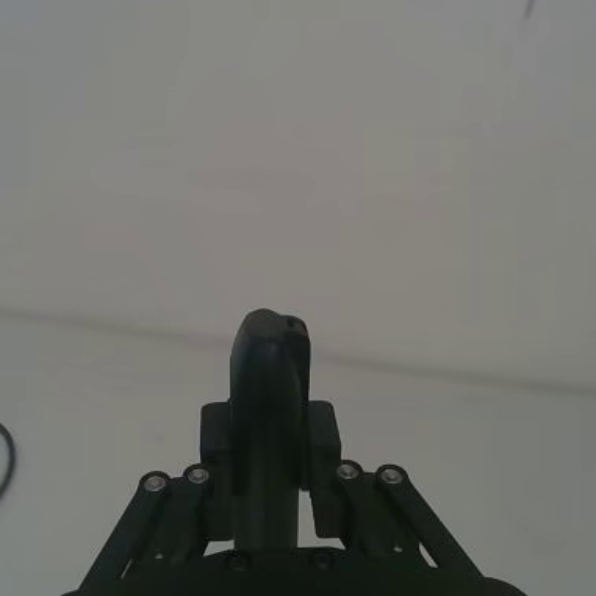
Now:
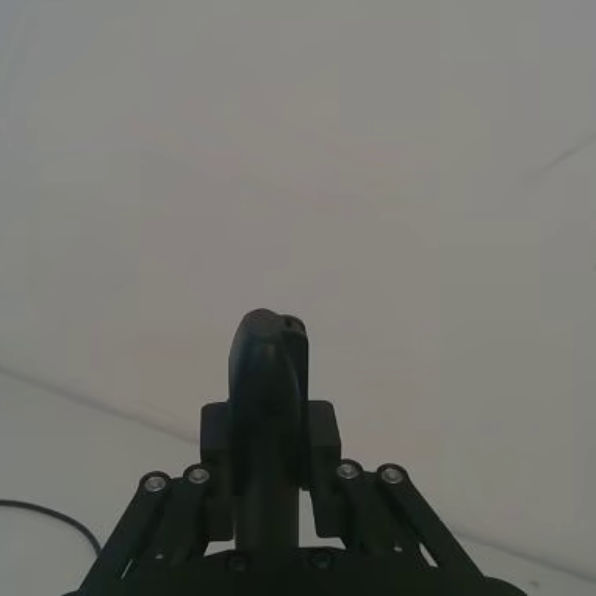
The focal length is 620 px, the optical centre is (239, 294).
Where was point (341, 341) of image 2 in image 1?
[251, 182]
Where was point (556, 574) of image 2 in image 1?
[496, 381]
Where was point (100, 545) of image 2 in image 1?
[19, 433]
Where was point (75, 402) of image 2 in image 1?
out of view
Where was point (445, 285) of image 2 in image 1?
[351, 97]
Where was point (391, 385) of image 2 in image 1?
[310, 220]
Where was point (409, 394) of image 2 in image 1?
[329, 227]
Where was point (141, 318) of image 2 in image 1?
[29, 199]
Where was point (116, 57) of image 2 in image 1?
out of view
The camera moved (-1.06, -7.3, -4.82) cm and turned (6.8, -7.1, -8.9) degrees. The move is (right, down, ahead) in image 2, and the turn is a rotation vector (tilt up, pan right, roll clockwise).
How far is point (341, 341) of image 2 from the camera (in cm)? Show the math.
Match in image 1: (251, 182)
Lens distortion: small
Corrected for the turn = (251, 182) rotated by (-6.8, 7.1, 8.9) degrees = (339, 265)
Disparity in y = 265 - 341 = -76 px
Pixels from centre = 265 - 294 = -29 px
Depth = (focal length * move down - pixels from centre * move ahead) / disparity = (620 * (-7.3) - (-29) * (-4.82)) / (-76) = (-4526 - 139.78) / (-76) = -4665.78 / (-76) = 61.4 cm
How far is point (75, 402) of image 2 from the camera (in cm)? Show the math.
Match in image 1: out of view, so can't triangulate
Estimated depth ~ 74.7 cm
